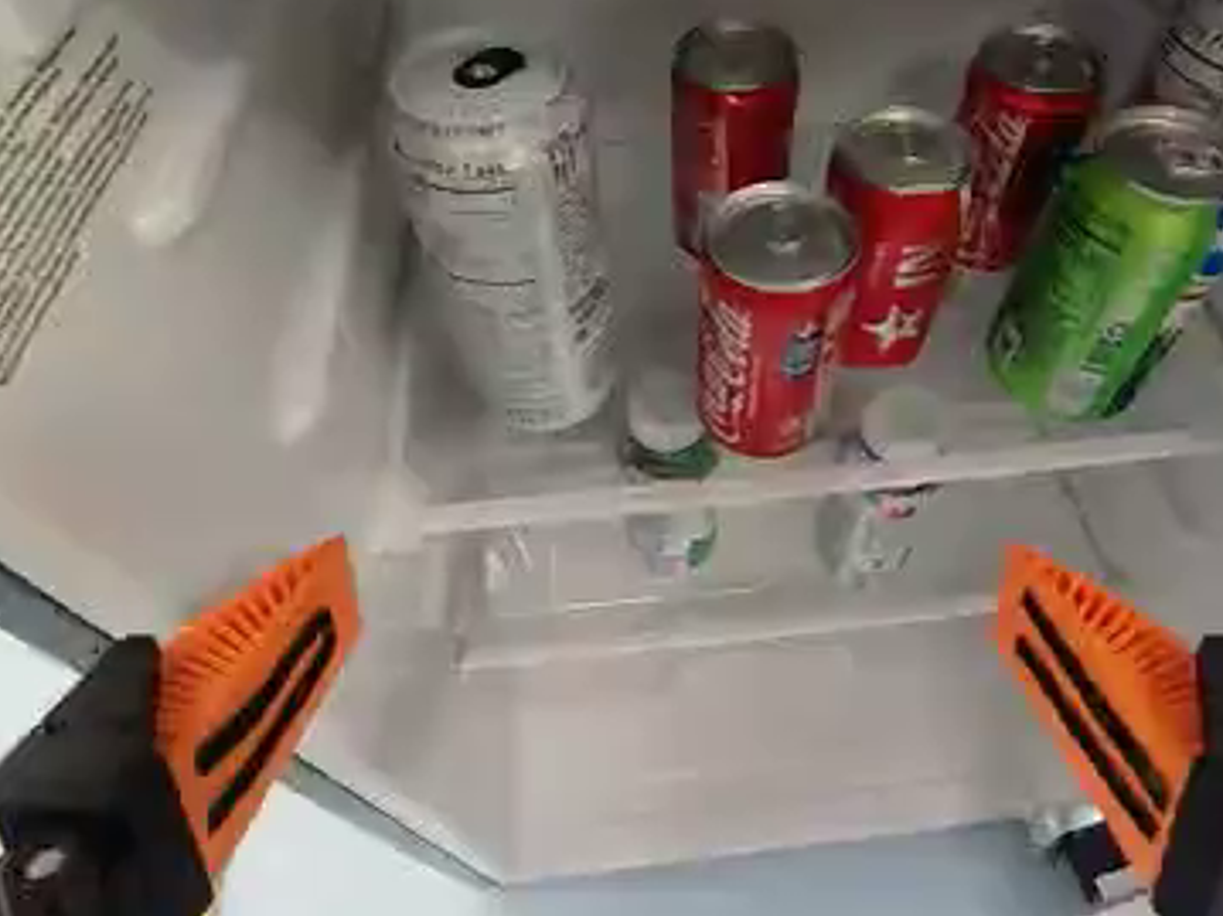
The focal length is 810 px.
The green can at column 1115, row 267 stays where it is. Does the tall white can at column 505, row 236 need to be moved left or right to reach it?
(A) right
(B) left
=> (A) right
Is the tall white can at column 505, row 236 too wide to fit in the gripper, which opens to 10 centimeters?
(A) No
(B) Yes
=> (A) No
